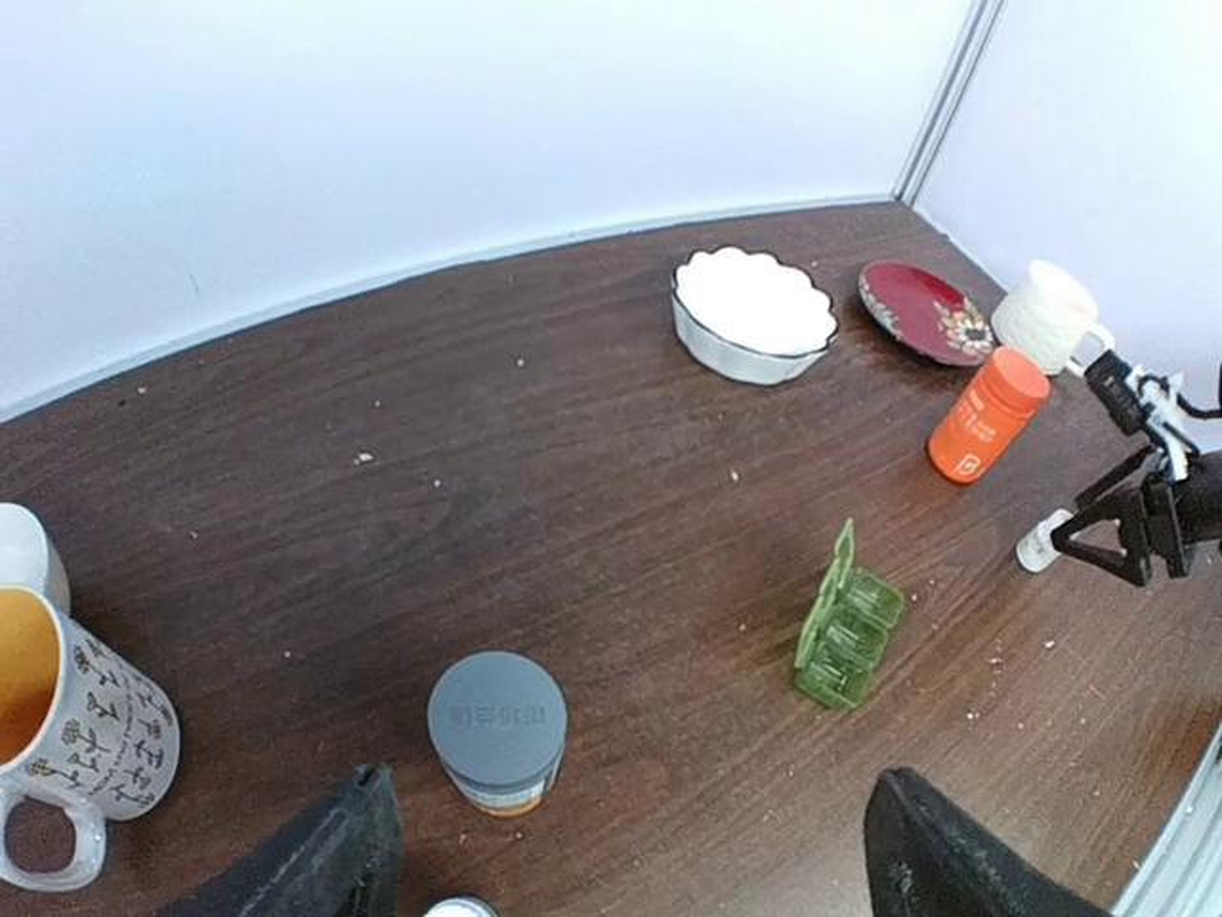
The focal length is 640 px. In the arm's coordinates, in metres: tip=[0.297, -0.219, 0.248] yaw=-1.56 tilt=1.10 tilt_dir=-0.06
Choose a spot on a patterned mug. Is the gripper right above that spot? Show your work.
Patterned mug: pixel (90, 736)
Where the gripper would land: (563, 878)
Error right in the picture ≈ -0.211 m
Error up in the picture ≈ 0.015 m
Picture right, in the arm's axes = (cos(yaw), sin(yaw)) = (cos(-1.56), sin(-1.56)) = (0.011, -1.000)
Picture up, in the arm's axes = (-sin(yaw), cos(yaw)) = (1.000, 0.011)
Move = error right * picture right + error up * picture up = -0.211 * (0.011, -1.000) + 0.015 * (1.000, 0.011) = (0.013, 0.211) m
Target = tip + move = (0.297, -0.219) + (0.013, 0.211) = (0.310, -0.008) m
Length of the move = sqrt(0.013^2 + 0.211^2) = 0.211 m
Lined up (within 0.02 m)? 0.211 >= 0.02, so no
